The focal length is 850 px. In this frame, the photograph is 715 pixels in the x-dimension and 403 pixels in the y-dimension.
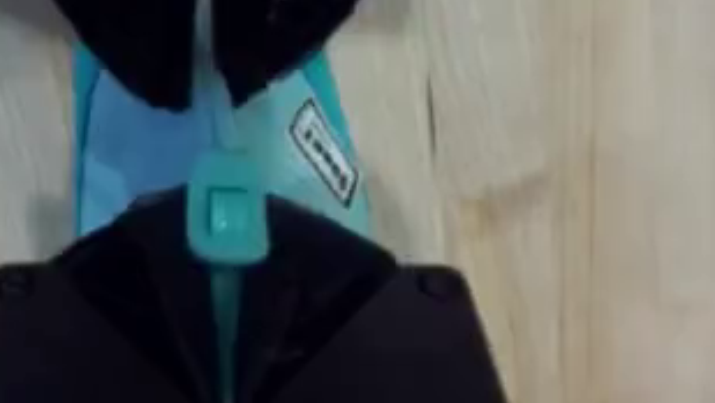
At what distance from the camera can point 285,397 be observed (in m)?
0.141

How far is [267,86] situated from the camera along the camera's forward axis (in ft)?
0.723

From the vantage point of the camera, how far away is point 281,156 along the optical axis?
0.231m

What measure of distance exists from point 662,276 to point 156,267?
10.72 inches

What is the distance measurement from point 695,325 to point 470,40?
168 millimetres

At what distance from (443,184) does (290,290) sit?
17.6cm

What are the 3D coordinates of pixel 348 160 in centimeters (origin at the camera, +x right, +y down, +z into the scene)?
(-0.3, -1.1, 23.5)

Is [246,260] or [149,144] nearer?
[246,260]

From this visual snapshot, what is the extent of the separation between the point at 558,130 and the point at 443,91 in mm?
52

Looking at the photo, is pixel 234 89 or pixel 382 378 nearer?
pixel 382 378

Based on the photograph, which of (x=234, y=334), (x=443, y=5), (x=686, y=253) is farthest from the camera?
(x=686, y=253)

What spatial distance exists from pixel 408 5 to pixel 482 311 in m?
0.131

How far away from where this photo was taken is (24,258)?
0.300 meters

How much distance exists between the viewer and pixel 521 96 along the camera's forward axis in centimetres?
34.0

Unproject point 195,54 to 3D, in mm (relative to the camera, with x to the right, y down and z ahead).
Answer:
(-42, -38, 214)

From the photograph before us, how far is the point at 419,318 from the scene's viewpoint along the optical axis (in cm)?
16.1

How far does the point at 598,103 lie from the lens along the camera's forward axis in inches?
13.78

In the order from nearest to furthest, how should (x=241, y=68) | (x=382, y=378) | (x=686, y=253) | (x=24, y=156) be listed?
(x=382, y=378) → (x=241, y=68) → (x=24, y=156) → (x=686, y=253)

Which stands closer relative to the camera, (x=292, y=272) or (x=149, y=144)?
(x=292, y=272)

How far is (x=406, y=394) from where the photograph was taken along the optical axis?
14.5 cm

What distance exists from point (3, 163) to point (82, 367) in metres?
0.174

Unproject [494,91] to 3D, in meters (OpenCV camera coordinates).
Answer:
(0.051, -0.042, 0.335)

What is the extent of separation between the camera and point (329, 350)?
151 mm
